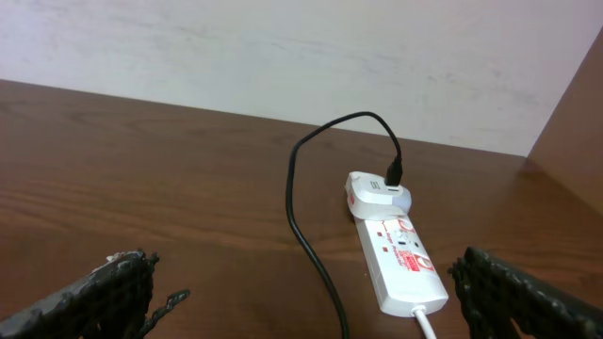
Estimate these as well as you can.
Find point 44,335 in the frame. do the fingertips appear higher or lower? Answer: The fingertips are higher in the frame.
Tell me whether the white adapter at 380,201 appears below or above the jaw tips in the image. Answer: The white adapter at 380,201 appears above the jaw tips in the image.
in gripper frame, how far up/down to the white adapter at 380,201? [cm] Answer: Move the gripper 10.3 centimetres down.
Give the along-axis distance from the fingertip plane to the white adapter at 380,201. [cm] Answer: Around 22.0 centimetres forward.
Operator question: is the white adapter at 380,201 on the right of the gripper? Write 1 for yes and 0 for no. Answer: 1
